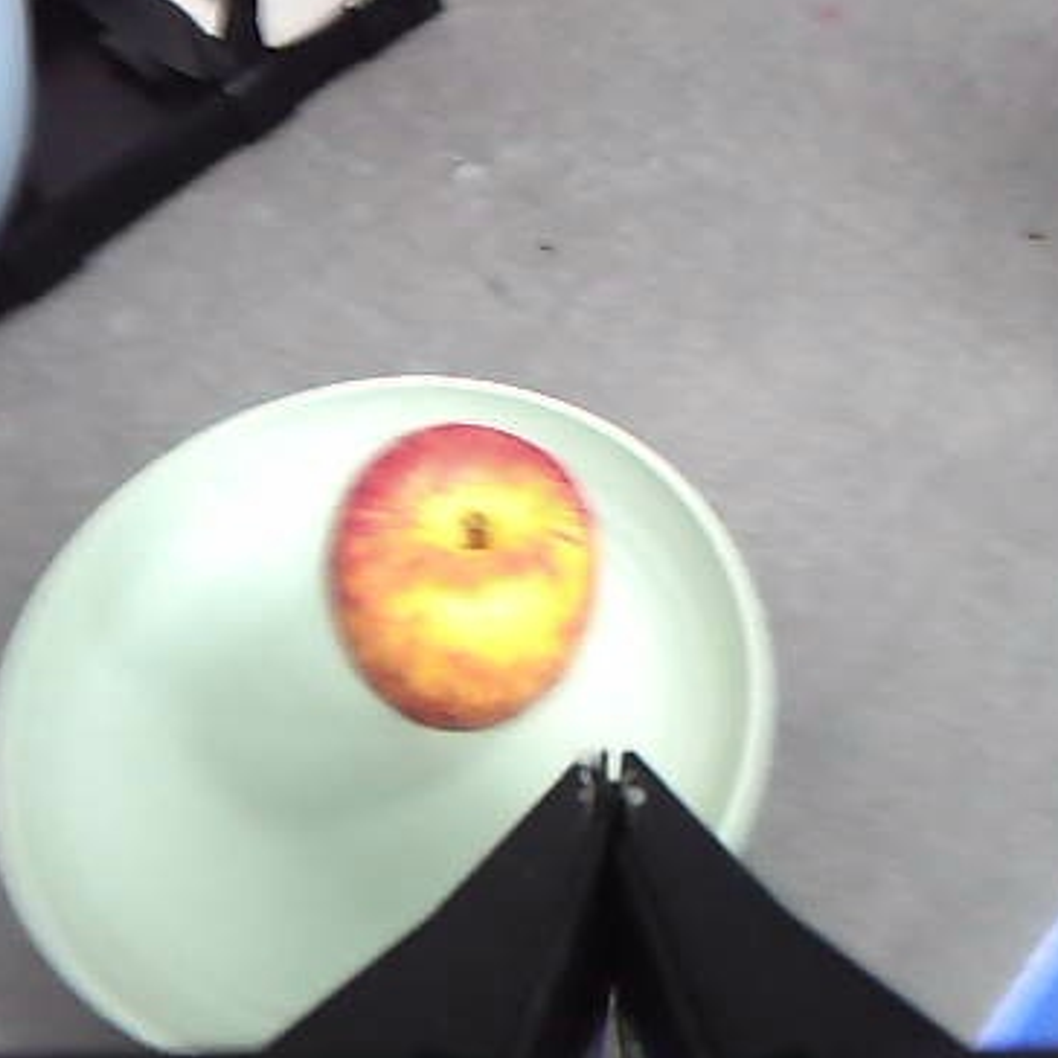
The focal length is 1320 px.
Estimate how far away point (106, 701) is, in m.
0.361
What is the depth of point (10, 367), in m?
0.443
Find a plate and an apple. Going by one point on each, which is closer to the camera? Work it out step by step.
Plate: pixel (155, 762), depth ≈ 35.6 cm
Apple: pixel (466, 574), depth ≈ 31.2 cm
Comparison: 31.2 < 35.6
Closer to the camera: apple
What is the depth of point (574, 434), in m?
0.390
